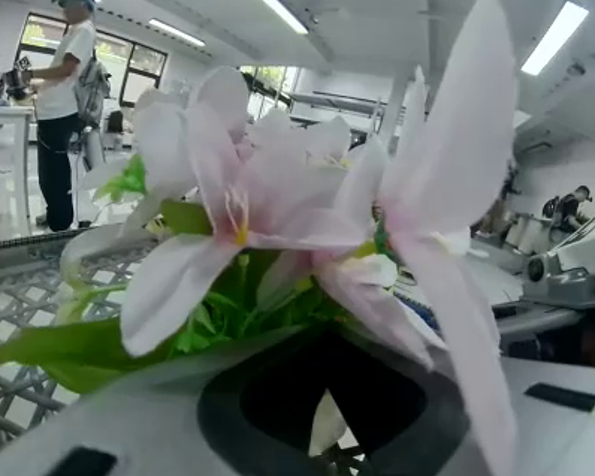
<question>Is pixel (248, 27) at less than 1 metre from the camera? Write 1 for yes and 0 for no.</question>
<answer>0</answer>
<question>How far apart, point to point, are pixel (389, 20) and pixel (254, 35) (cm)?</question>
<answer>approx 259.9 centimetres</answer>
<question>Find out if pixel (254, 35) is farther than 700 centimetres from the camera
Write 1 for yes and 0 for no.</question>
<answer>0</answer>
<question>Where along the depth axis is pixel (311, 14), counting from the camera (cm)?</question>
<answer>227.5 centimetres from the camera.</answer>
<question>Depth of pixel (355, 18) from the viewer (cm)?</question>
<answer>212.6 centimetres, roughly.</answer>
